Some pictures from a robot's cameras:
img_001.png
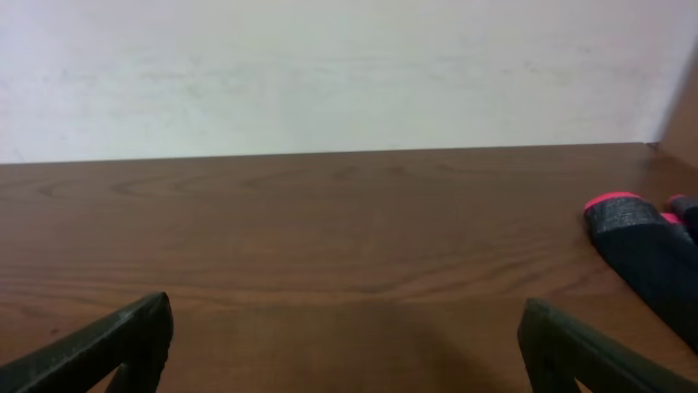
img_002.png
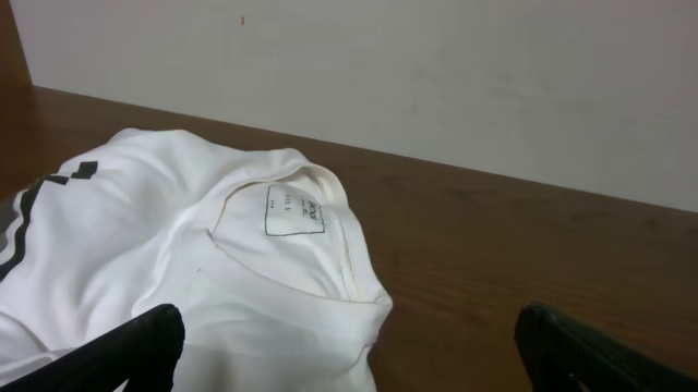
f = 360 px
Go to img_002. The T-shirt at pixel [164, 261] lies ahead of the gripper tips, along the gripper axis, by 9.9 centimeters.
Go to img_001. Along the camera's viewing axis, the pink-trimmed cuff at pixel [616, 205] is 36.7 centimeters out.
